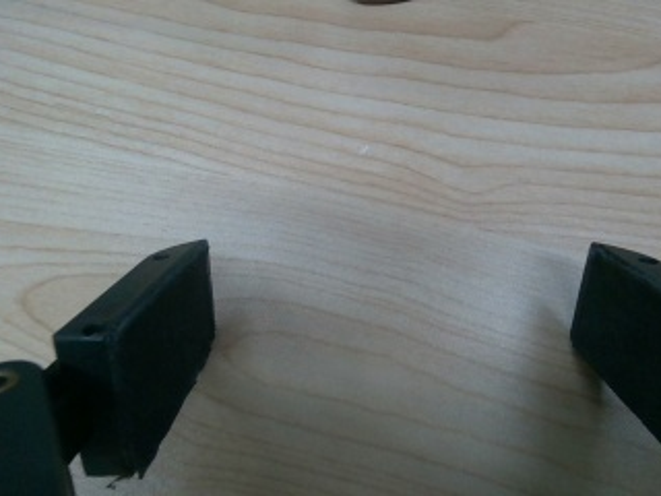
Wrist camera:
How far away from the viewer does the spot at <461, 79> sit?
138 millimetres
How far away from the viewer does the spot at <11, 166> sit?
128 millimetres
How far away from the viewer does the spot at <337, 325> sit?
103 millimetres
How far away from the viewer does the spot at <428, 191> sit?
119 millimetres
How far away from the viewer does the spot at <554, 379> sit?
96 millimetres
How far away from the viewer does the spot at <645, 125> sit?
128 millimetres
